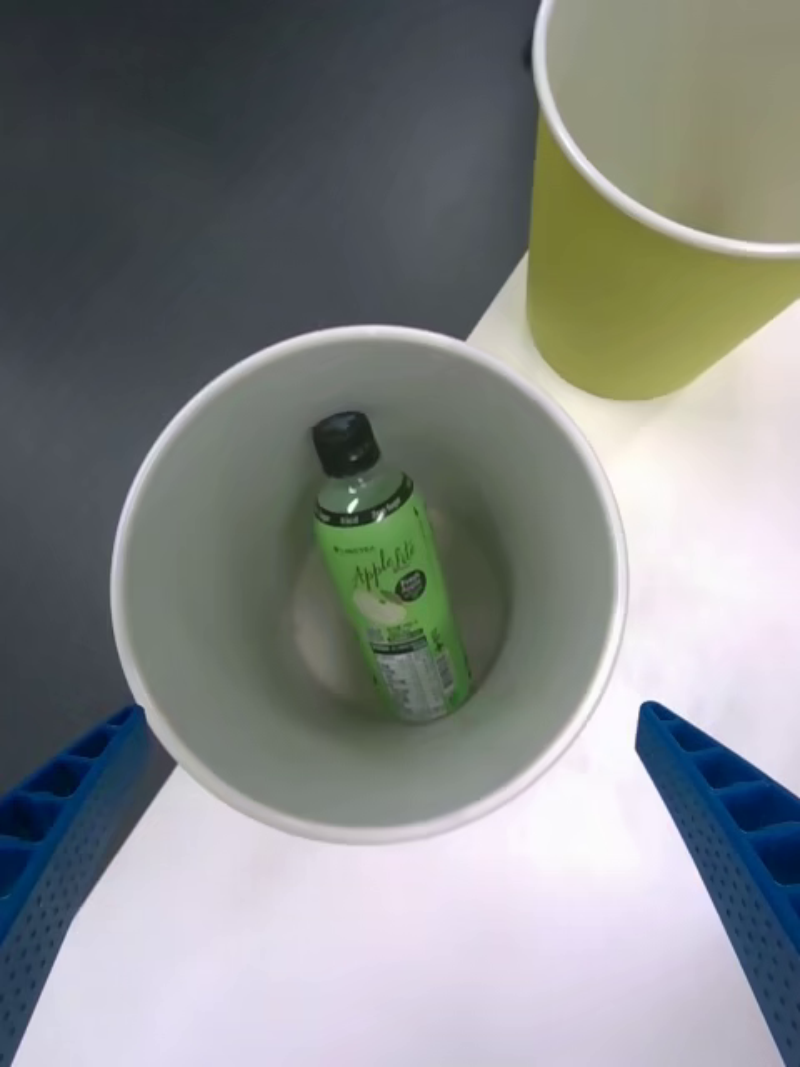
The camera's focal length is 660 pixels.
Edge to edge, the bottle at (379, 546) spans 5.9 cm.
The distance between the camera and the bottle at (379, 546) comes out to 33.9 cm.
